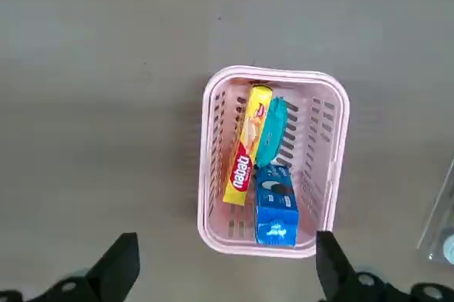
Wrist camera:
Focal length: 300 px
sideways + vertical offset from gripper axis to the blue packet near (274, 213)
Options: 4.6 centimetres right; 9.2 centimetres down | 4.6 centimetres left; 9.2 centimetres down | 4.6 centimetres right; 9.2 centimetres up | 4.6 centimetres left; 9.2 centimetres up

4.6 centimetres right; 9.2 centimetres down

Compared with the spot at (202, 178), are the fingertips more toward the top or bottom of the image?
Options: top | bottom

bottom

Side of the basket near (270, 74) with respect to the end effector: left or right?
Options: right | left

right

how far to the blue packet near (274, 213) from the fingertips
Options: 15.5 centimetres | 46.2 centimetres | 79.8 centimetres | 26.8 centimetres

26.8 centimetres

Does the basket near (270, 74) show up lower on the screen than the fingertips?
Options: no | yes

no

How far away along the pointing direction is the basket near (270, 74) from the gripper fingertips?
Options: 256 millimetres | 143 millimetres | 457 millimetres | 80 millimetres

256 millimetres

